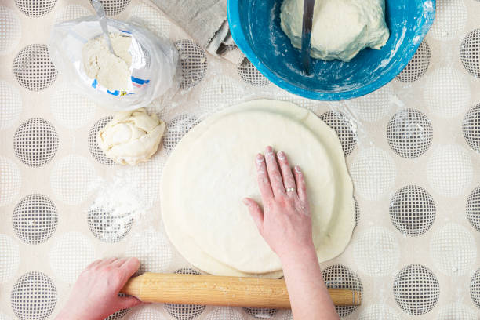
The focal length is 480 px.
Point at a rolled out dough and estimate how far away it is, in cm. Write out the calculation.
Pixel: (233, 178)
Opposite edges: (164, 219), (343, 153)
Apparent span = √((343 - 164)² + (219 - 153)²) = 191 px
Real span ≈ 31.8 cm
Distance from the camera = focal length × real span / apparent span = 480 × 31.8 / 191 = 79.9 cm
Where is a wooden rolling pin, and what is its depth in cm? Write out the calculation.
Pixel: (221, 291)
Opposite edges: (125, 286), (360, 298)
Apparent span = √((360 - 125)² + (298 - 286)²) = 235 px
Real span ≈ 37.9 cm
Distance from the camera = focal length × real span / apparent span = 480 × 37.9 / 235 = 77.4 cm
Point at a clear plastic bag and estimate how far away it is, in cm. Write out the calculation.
Pixel: (141, 67)
Opposite edges: (49, 43), (177, 79)
Apparent span = √((177 - 49)² + (79 - 43)²) = 133 px
Real span ≈ 21.4 cm
Distance from the camera = focal length × real span / apparent span = 480 × 21.4 / 133 = 77.2 cm
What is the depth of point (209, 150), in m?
0.807
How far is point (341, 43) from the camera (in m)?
0.701
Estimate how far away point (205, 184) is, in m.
0.808
